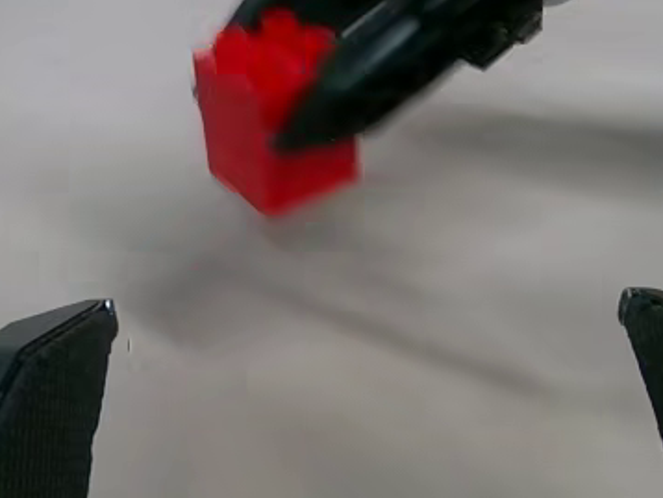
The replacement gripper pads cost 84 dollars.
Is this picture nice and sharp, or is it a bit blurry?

It's rather blurry, especially around the block and the dark tool near the top.

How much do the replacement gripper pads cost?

The replacement gripper pads cost 84 dollars.

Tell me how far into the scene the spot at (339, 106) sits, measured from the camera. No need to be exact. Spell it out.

seventeen centimetres

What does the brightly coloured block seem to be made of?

Plastic, by the look of it

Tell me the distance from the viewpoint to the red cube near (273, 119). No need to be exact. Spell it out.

eighteen centimetres

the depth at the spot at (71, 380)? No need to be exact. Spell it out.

eight centimetres

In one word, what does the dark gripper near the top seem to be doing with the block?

Holding

